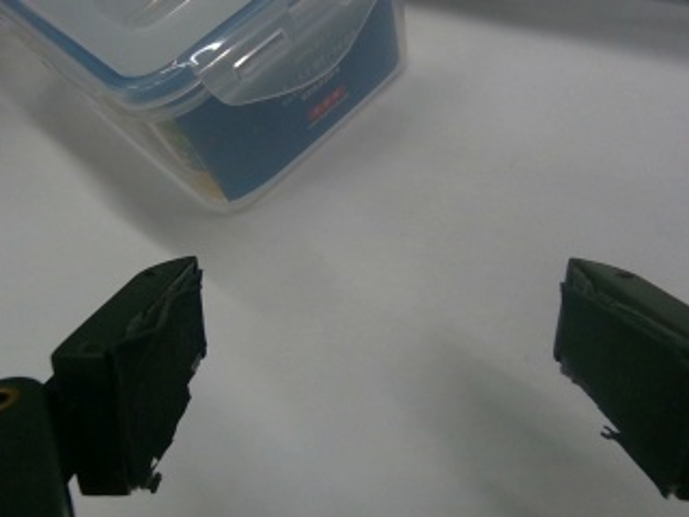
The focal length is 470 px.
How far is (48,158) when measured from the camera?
0.24 meters

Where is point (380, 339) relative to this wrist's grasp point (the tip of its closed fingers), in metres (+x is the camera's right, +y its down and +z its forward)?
(0.004, 0.020, 0.039)

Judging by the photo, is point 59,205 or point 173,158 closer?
point 173,158

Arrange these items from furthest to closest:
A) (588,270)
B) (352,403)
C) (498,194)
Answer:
(498,194) > (352,403) > (588,270)

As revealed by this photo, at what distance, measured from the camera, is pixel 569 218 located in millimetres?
158

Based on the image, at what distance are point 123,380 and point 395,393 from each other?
0.09m

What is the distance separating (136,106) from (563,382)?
0.15m

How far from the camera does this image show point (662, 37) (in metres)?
0.19

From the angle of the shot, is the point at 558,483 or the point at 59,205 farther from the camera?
the point at 59,205

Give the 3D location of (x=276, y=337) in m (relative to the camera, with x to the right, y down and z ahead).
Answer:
(-0.023, 0.027, 0.160)

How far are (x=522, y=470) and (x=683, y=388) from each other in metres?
0.07

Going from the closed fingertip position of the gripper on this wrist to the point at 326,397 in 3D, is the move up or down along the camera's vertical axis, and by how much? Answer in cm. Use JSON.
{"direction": "down", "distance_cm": 3.7}

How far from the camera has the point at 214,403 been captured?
0.501 feet

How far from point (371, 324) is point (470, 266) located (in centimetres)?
3.9

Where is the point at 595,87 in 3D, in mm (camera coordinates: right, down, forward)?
(98, -67, 182)

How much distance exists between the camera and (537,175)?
169mm

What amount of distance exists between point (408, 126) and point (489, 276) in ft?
0.25

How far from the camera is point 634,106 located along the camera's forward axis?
0.571 ft

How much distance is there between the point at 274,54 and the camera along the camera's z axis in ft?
0.48

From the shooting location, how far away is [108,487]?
0.07 meters

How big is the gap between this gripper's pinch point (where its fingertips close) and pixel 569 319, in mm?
42

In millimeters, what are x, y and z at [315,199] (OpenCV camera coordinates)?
(-12, -23, 186)

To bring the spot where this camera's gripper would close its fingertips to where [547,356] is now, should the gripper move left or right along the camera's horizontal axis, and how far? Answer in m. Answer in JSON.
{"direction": "right", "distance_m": 0.052}

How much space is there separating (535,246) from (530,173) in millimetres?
31

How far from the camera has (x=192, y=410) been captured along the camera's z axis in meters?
0.15

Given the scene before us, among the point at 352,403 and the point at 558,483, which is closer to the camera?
the point at 558,483

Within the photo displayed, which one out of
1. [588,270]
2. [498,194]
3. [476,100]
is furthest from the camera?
[476,100]
